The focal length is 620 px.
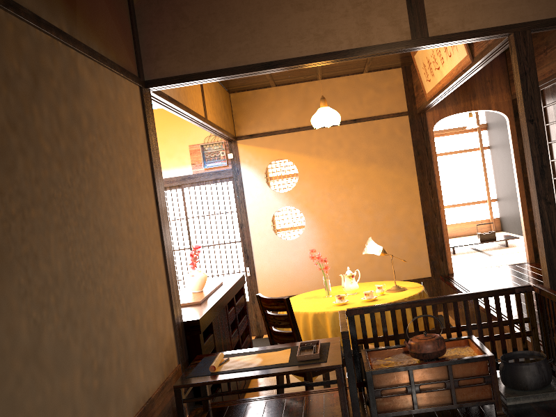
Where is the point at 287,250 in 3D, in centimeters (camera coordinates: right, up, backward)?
(11, -53, -767)

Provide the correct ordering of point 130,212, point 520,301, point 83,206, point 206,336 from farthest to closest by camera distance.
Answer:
1. point 206,336
2. point 520,301
3. point 130,212
4. point 83,206

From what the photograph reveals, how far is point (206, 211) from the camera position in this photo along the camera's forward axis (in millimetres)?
9624

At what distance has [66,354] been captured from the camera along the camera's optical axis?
7.51 feet

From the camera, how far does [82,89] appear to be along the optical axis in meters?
2.80

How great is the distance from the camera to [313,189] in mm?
7629

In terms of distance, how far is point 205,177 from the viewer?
7719mm

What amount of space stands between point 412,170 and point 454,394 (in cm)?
475

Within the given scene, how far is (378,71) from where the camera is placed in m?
7.53

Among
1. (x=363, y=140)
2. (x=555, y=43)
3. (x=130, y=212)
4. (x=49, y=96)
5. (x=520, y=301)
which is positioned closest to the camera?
(x=49, y=96)

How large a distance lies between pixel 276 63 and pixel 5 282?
227 centimetres

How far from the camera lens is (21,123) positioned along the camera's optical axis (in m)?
2.18

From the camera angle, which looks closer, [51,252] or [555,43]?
[51,252]

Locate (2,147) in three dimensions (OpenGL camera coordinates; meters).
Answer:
(-0.90, 0.20, -2.03)

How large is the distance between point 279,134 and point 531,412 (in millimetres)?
5147

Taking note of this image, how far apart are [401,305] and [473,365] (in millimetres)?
679

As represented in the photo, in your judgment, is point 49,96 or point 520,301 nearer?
point 49,96

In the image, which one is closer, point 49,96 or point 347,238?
point 49,96

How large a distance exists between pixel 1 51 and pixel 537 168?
2.93 metres

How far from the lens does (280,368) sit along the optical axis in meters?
3.24

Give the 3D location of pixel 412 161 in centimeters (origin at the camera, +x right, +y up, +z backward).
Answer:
(166, 57, -753)

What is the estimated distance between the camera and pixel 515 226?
10695mm

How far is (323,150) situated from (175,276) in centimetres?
406
